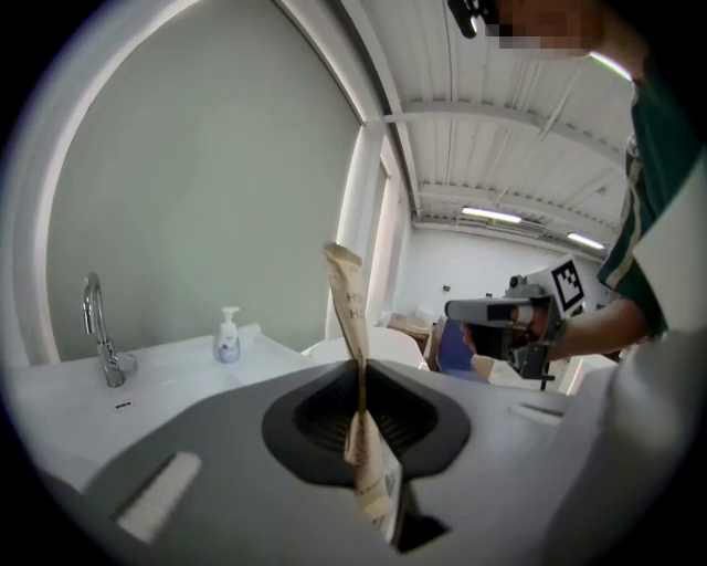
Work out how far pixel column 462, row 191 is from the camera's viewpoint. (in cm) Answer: 242.9
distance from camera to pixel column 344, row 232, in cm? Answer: 134.9
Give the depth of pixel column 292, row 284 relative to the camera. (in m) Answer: 0.958
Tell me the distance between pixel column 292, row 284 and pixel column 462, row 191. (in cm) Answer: 311.7
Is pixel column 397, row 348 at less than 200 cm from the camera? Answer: yes
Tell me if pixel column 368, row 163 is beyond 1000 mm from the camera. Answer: yes
